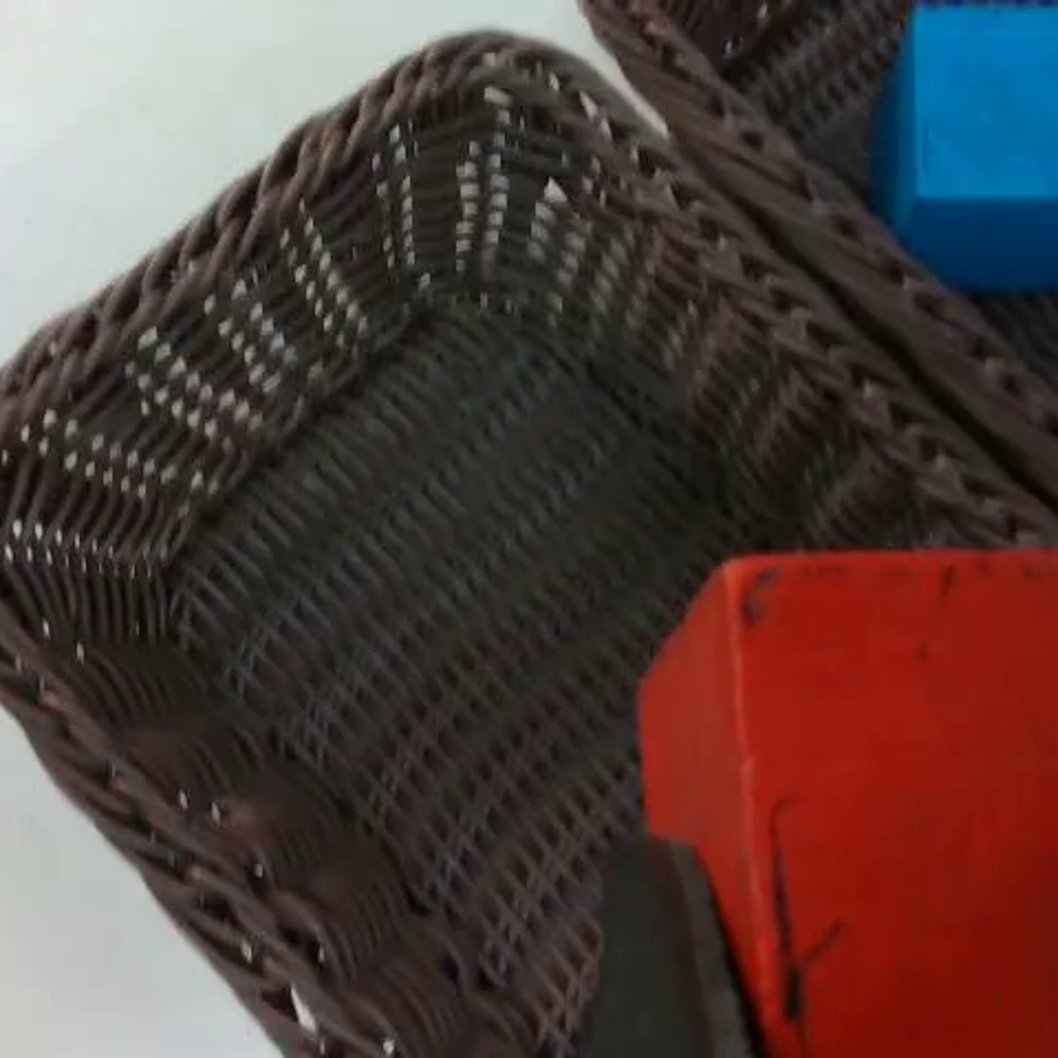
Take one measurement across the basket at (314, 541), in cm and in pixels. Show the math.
Physical size ≈ 19.3 cm
Edges: (126, 855), (779, 259)
Size in pixels = √((779 - 126)² + (855 - 259)²) = 884 px
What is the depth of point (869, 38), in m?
0.375
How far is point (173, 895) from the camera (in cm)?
27.3
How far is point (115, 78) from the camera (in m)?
0.387
